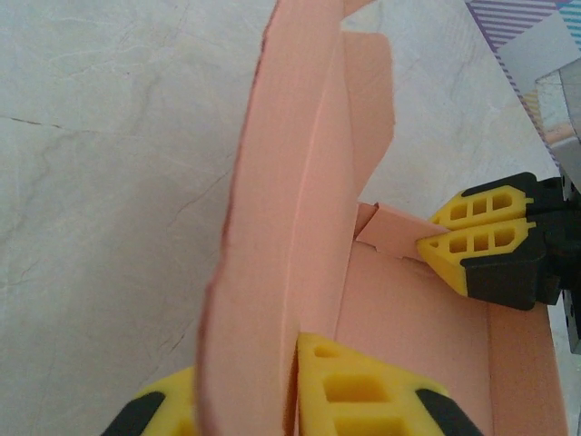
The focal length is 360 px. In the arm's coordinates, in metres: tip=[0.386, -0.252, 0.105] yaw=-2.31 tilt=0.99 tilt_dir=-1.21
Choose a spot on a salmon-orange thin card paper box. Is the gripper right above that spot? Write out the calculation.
Salmon-orange thin card paper box: at (361, 300)
Spot straight below the gripper: (179, 359)
Error right in the picture ≈ 0.108 m
Error up in the picture ≈ 0.034 m
Picture right, in the arm's axes = (cos(yaw), sin(yaw)) = (cos(-2.31), sin(-2.31)) = (-0.674, -0.739)
Picture up, in the arm's axes = (-sin(yaw), cos(yaw)) = (0.739, -0.674)
Move = error right × picture right + error up × picture up = 0.108 × (-0.674, -0.739) + 0.034 × (0.739, -0.674) = (-0.048, -0.103) m
New position = tip + move = (0.386, -0.252) + (-0.048, -0.103) = (0.338, -0.355) m
Distance to move = √((-0.048)² + (-0.103)²) = 0.114 m
Lined up (within 0.02 m)? 0.114 ≥ 0.02, so no
